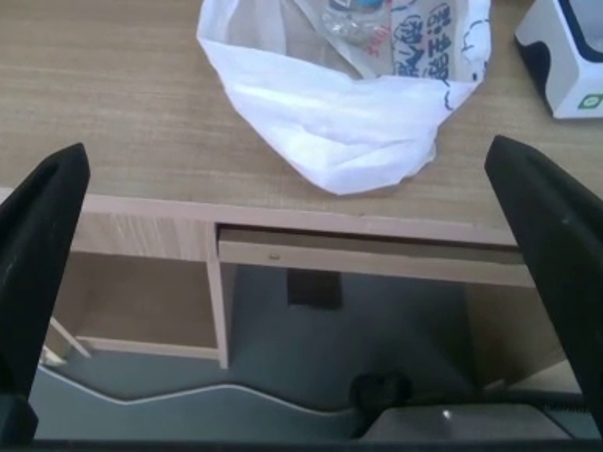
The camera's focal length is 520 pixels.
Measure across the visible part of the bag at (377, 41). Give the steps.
True size ≈ 22.1 cm
Edge pixels: (200, 41), (489, 41)
Size in the image = 489 − 200 = 289 px
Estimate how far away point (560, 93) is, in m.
0.43
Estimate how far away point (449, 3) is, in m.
0.45
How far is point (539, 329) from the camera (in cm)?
77.1
